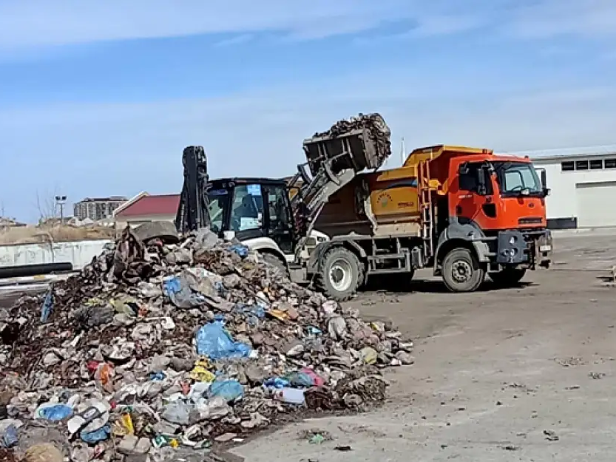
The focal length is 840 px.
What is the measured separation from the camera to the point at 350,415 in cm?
850

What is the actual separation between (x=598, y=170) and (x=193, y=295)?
47.0 m

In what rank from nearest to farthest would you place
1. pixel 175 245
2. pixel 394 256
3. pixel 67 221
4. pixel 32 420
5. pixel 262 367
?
pixel 32 420 → pixel 262 367 → pixel 175 245 → pixel 394 256 → pixel 67 221

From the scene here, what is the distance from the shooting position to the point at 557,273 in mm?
22857

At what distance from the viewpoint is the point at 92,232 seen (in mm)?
48250

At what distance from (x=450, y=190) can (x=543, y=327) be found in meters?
5.57

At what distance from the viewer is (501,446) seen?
7.14 meters

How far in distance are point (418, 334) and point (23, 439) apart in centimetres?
785

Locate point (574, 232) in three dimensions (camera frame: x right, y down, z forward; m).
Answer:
(15.91, 0.09, 50.38)

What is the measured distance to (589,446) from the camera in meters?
7.03

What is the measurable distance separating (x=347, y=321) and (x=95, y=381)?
3952 millimetres

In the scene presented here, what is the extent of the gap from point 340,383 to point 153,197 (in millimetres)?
60184

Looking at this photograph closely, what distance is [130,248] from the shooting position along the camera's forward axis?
1176cm

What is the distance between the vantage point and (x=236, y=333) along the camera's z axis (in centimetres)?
1029

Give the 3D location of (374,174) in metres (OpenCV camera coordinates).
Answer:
(1.51, -1.29, 19.06)

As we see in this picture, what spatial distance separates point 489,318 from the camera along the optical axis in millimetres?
14786

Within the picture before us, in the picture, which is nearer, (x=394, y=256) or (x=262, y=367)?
(x=262, y=367)

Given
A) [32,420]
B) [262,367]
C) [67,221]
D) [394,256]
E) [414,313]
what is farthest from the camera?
[67,221]

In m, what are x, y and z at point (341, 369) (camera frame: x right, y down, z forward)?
(0.39, 1.65, 9.95)

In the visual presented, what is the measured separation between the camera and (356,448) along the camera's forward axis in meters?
7.27

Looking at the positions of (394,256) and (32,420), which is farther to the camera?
(394,256)

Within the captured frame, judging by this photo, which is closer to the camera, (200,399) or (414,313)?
(200,399)

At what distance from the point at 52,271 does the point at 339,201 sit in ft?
53.0
